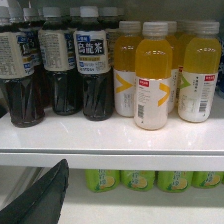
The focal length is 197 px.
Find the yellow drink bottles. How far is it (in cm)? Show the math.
Position in the image: (153, 76)
Edges: (151, 130), (154, 21)
Size in pixels = sqrt((154 - 151)^2 + (130 - 21)^2) = 109 px
Real size ≈ 18.4 cm
Depth = focal length * real size / size in pixels = 197 * 18.4 / 109 = 33.3 cm
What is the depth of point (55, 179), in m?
0.083
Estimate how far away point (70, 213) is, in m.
0.505
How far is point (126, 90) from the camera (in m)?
0.384
